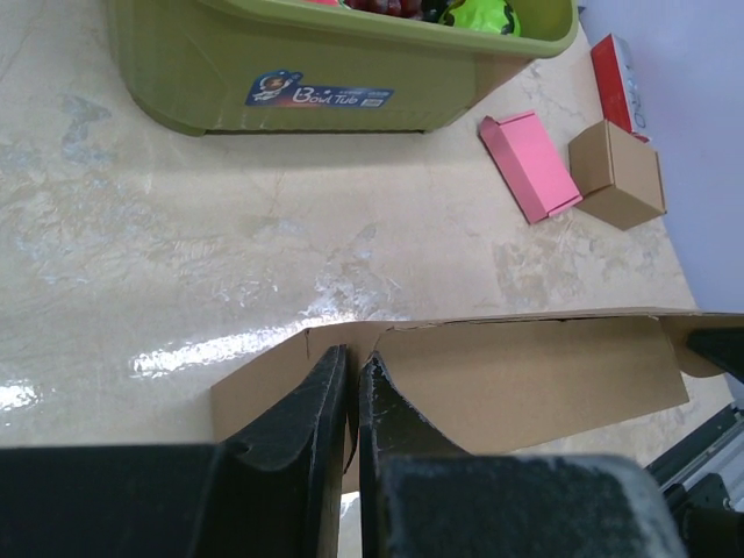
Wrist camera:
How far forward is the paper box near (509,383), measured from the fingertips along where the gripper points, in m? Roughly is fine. That'd be 0.04 metres.
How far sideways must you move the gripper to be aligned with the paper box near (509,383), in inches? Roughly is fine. Just about 3 inches right.
